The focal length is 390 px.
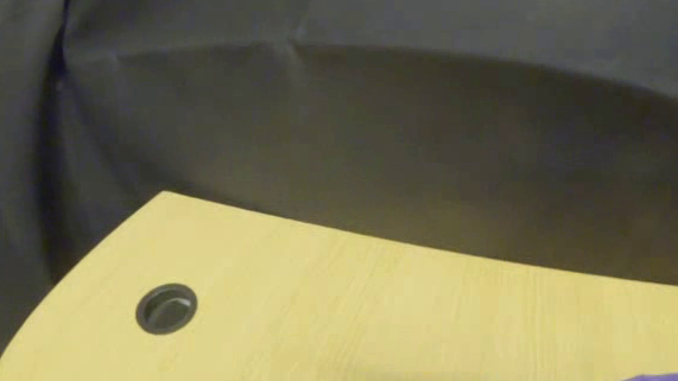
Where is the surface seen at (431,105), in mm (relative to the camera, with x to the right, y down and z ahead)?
(68, -76, 282)

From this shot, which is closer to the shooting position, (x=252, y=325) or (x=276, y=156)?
(x=252, y=325)

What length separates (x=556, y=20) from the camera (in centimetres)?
19.5

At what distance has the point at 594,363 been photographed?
0.654 feet

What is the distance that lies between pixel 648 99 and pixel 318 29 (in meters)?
0.26

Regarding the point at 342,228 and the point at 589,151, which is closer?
the point at 589,151

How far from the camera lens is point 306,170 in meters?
0.38

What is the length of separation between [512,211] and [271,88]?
25.5 cm

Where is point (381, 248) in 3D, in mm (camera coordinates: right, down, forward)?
(39, 61, 348)

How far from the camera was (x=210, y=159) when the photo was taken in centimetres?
44.6

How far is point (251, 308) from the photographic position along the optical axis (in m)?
0.29

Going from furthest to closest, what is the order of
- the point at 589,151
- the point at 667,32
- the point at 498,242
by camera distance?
the point at 498,242, the point at 589,151, the point at 667,32

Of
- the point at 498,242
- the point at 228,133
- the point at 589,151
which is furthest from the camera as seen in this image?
the point at 228,133

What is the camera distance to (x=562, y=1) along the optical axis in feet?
0.60

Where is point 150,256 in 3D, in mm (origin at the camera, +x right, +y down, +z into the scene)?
(-199, 69, 351)

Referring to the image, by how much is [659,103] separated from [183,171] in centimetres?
52.3

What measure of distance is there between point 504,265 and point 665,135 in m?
0.19

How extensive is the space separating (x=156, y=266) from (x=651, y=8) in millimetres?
462

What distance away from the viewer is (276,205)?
1.397ft

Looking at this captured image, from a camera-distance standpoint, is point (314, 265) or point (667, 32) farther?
point (314, 265)

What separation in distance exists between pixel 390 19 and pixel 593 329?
0.32 metres

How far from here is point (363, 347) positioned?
0.25 m

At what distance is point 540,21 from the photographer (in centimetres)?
20.2
